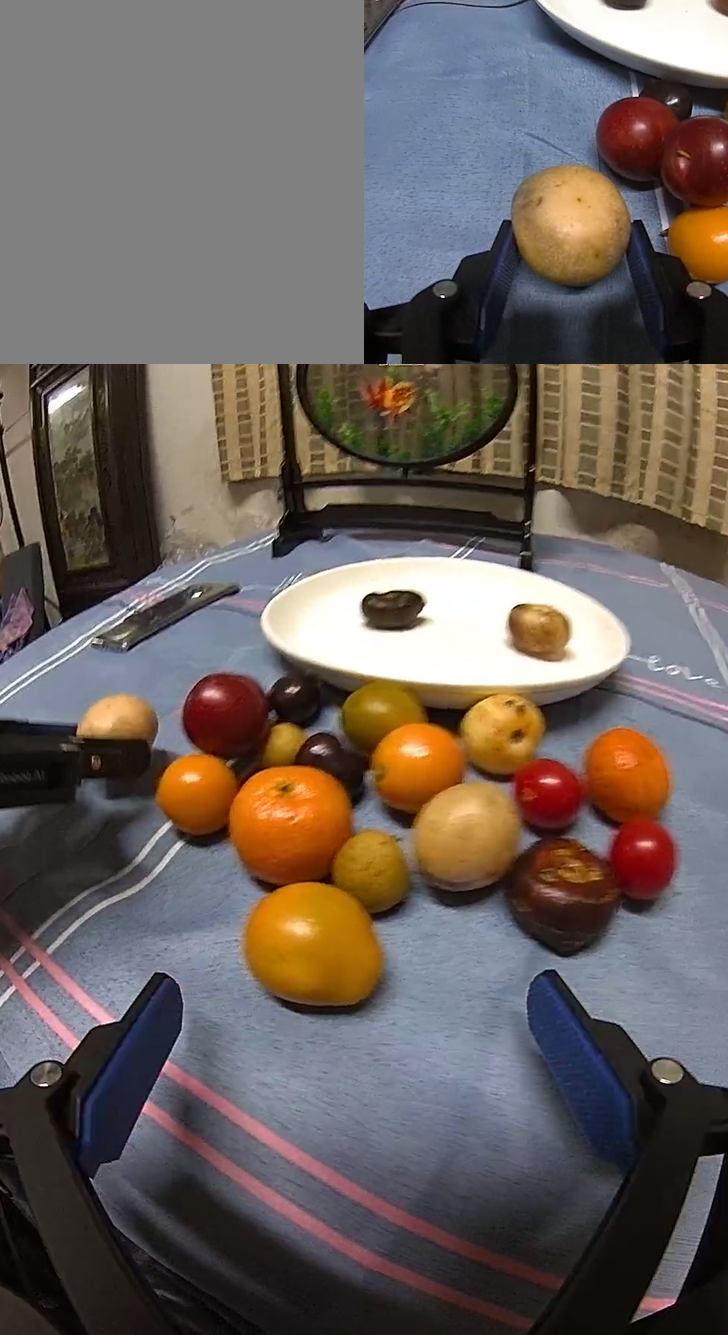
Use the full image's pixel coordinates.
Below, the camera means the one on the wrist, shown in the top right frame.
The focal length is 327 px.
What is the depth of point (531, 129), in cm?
17.9
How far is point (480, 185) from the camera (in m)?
0.157
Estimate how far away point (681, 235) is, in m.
0.124
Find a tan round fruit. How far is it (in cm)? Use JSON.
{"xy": [570, 224], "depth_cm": 10.1}
